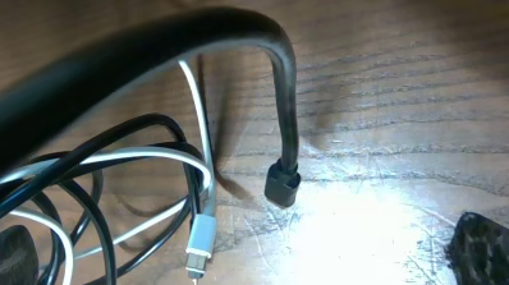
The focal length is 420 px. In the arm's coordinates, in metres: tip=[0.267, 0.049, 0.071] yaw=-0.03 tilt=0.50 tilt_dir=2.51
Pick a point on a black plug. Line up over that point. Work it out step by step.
Black plug: at (281, 180)
Spot straight below the gripper: (316, 173)
Gap right in the image ≈ -0.013 m
Gap up in the image ≈ -0.004 m
Image right, in the arm's axes = (cos(yaw), sin(yaw)) = (cos(-0.03), sin(-0.03)) = (1.000, -0.030)
Image up, in the arm's axes = (-sin(yaw), cos(yaw)) = (0.030, 1.000)
Move = gap right · image right + gap up · image up = -0.013 · (1.000, -0.030) + (-0.004) · (0.030, 1.000) = (-0.013, -0.004) m
New position = tip + move = (0.267, 0.049) + (-0.013, -0.004) = (0.254, 0.045) m
Distance to move = √((-0.013)² + (-0.004)²) = 0.014 m
Already lined up (within 0.02 m)? 0.014 < 0.02, so yes
